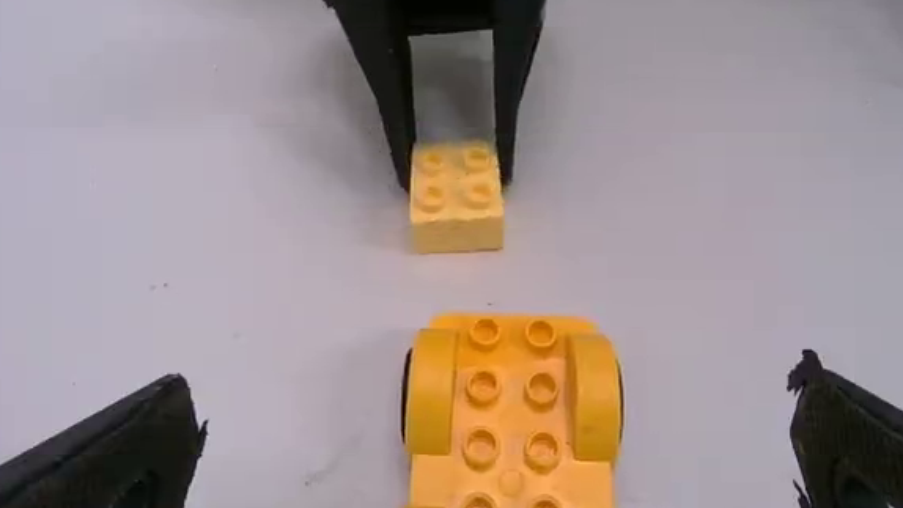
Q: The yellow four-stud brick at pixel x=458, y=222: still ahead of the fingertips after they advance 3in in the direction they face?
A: Yep
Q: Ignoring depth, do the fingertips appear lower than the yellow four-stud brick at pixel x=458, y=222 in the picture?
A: Yep.
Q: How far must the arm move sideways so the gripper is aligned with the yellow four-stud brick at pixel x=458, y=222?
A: 0.012m to the left, roughly.
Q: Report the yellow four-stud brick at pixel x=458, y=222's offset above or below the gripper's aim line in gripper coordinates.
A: It's 0.033m down.
